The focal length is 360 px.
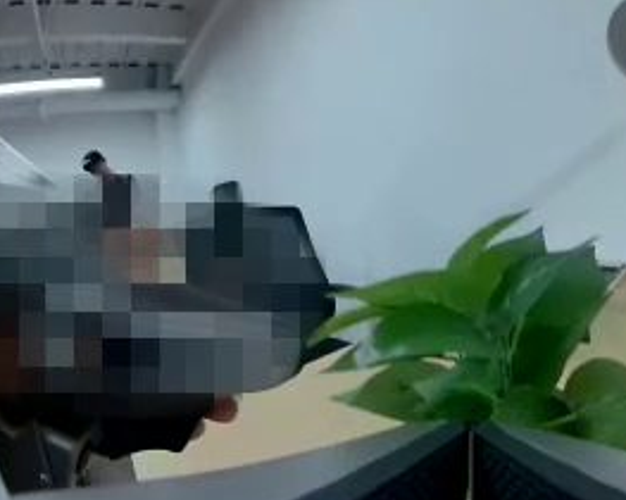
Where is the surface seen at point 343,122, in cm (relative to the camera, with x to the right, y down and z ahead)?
(11.1, -55.2, 156.0)

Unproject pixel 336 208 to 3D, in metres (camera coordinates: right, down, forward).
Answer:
(0.105, -0.193, 1.717)

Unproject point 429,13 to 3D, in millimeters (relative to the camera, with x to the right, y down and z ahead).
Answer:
(326, -805, 1050)

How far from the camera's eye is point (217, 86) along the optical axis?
297.5 centimetres

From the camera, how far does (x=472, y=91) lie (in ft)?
3.158

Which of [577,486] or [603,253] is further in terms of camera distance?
[603,253]

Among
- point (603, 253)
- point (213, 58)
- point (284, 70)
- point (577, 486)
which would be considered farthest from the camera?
point (213, 58)

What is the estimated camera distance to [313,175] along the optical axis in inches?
73.23

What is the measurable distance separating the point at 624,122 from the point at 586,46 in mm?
227

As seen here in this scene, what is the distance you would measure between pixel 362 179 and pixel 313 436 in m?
1.261

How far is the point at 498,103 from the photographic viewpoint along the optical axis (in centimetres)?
89.0

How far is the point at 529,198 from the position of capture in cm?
85.6

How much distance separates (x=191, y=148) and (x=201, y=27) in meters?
1.270

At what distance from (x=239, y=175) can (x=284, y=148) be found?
78.7 centimetres

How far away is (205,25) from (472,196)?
285.6 cm

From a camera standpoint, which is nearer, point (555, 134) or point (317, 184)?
point (555, 134)

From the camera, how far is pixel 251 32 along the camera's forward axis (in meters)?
2.310

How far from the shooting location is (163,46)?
395.4cm

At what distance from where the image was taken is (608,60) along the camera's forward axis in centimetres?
59.3

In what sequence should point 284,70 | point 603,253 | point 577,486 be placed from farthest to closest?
1. point 284,70
2. point 603,253
3. point 577,486

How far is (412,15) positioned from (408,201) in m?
0.674

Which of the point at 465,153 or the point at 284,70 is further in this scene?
the point at 284,70

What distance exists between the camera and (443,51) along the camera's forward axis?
102.9 centimetres
